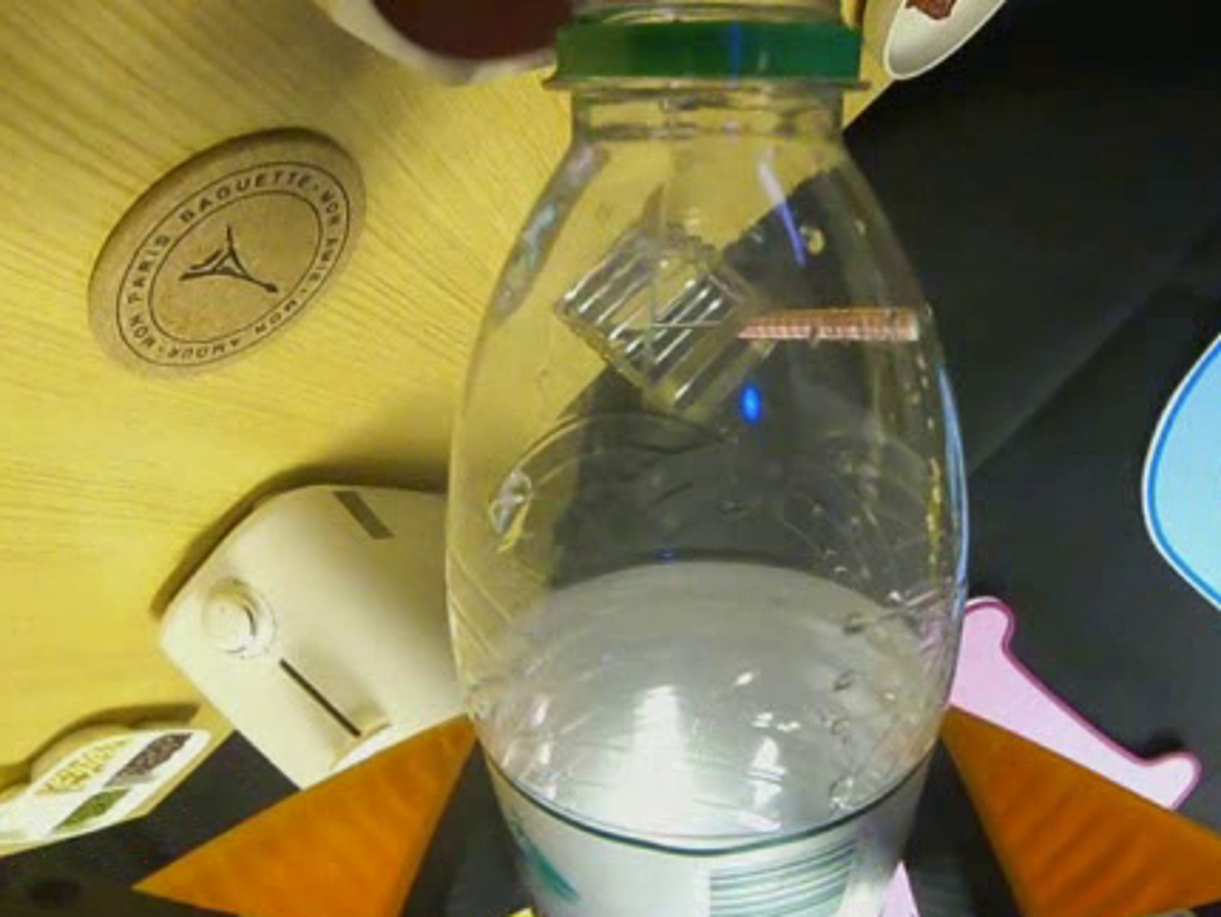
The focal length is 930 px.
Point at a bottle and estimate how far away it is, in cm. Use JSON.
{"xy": [711, 503], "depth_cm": 8.8}
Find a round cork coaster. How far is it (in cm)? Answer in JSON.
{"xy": [231, 242], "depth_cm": 24.7}
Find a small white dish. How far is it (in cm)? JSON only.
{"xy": [901, 21], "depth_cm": 54.9}
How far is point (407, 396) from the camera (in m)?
0.40
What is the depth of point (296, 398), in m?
0.33
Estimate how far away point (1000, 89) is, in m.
0.71
